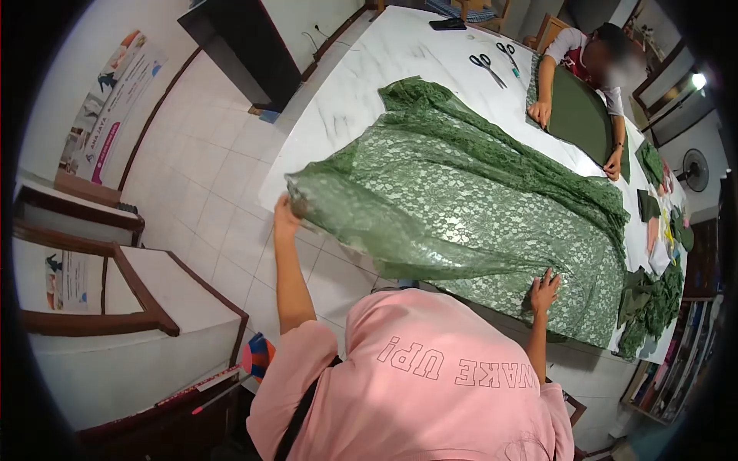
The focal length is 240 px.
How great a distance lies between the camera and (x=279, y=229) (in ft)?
1.79

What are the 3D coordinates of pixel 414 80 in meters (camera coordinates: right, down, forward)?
(0.139, -0.529, 0.701)

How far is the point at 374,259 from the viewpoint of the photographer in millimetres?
627

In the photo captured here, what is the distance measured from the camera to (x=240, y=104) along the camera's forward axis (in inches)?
65.19

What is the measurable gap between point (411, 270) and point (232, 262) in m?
1.51

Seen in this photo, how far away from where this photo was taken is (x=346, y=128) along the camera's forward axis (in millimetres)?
715

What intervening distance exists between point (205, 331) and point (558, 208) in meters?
1.68

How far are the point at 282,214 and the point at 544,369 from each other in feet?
2.34

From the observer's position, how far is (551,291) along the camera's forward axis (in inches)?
20.84

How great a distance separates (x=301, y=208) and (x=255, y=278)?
1.21m

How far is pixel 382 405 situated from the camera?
0.17m

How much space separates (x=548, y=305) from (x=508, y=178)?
0.39m

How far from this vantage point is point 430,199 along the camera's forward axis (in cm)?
65.9

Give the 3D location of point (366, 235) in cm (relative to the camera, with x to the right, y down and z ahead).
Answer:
(-2.2, 1.2, 62.0)

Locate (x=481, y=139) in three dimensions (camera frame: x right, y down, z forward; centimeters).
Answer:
(33.1, -28.2, 64.1)

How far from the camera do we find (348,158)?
0.70 meters

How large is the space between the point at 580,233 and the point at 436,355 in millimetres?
749

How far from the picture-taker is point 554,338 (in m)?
0.61
